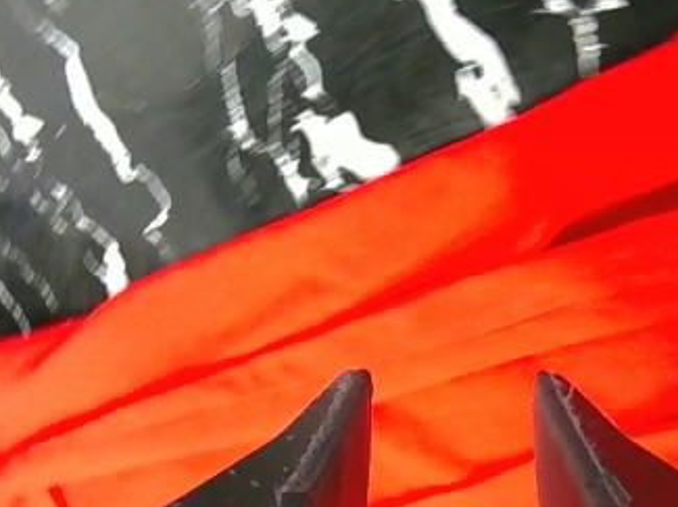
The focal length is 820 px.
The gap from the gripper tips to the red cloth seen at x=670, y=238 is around 8 centimetres.
